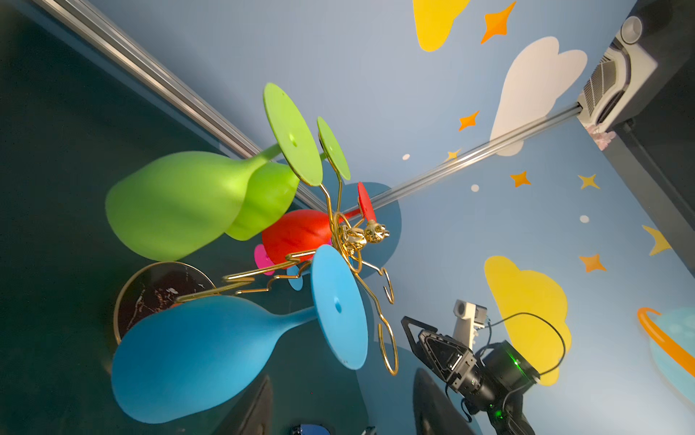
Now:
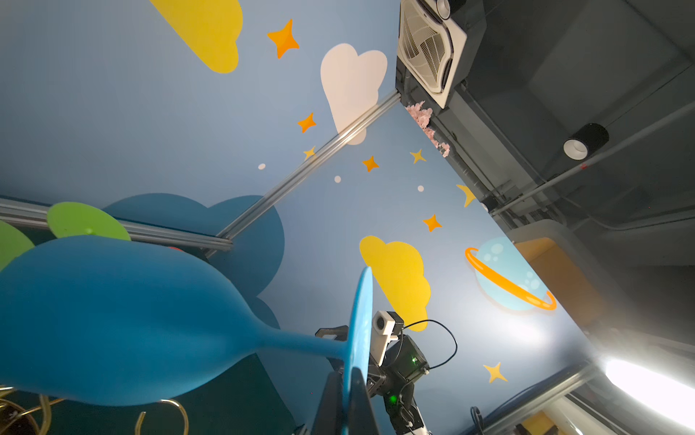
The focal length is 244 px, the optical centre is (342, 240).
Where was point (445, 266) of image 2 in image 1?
[600, 320]
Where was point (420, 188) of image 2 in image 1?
[584, 219]
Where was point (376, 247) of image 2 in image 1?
[506, 270]
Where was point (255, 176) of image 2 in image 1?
[394, 166]
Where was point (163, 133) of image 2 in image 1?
[354, 101]
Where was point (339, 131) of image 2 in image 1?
[492, 138]
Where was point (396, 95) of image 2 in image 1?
[575, 109]
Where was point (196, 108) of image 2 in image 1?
[388, 83]
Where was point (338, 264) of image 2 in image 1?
[455, 276]
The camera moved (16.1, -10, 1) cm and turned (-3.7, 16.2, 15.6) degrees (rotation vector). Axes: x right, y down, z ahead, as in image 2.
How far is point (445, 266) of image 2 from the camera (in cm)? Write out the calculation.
Match in image 1: (600, 320)
Lens distortion: small, but non-square pixels can throw off triangulation
Depth ≈ 83.2 cm
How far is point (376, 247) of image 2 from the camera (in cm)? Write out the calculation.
Match in image 1: (506, 270)
Lens distortion: small
With the camera's turn undone = (506, 270) rotated by (3.7, -16.2, -15.6) degrees = (420, 221)
Shift in x = 420 - 376 = 44 px
Pixels from centre = 420 - 342 = 78 px
Depth = (focal length · move right - pixels from centre · move ahead) / shift = (244 · 16.1 - 78 · 1) / 44 = (3928.4 - 78) / 44 = 3850.4 / 44 = 87.5 cm
